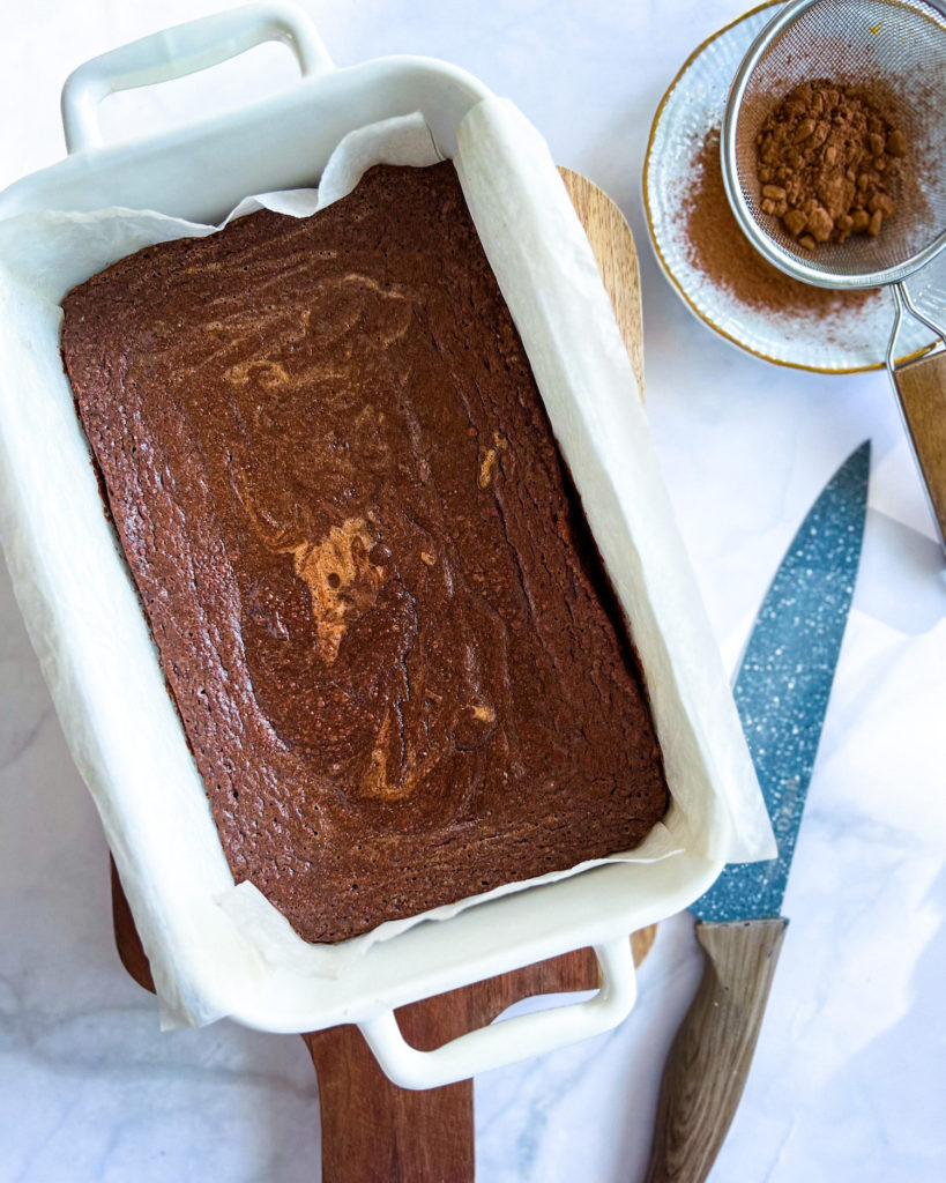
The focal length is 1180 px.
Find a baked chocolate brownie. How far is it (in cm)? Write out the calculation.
Pixel: (363, 559)
Edge pixels: (239, 223), (482, 891)
Apparent size = √((482 - 239)² + (891 - 223)²) = 711 px
Real size ≈ 26.7 cm
Depth = focal length · real size / apparent size = 1180 · 26.7 / 711 = 44.3 cm
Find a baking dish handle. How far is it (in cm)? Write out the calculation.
Pixel: (507, 1032)
Edge pixels: (385, 1070), (635, 989)
Apparent size = √((635 - 385)² + (1070 - 989)²) = 263 px
Real size ≈ 8.8 cm
Depth = focal length · real size / apparent size = 1180 · 8.8 / 263 = 39.5 cm
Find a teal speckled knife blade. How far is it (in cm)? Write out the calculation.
Pixel: (794, 682)
Edge pixels: (740, 920), (868, 440)
Apparent size = √((868 - 740)² + (920 - 440)²) = 497 px
Real size ≈ 20.9 cm
Depth = focal length · real size / apparent size = 1180 · 20.9 / 497 = 49.6 cm
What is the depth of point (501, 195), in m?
0.406
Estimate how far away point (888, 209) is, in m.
0.475
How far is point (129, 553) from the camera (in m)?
0.437
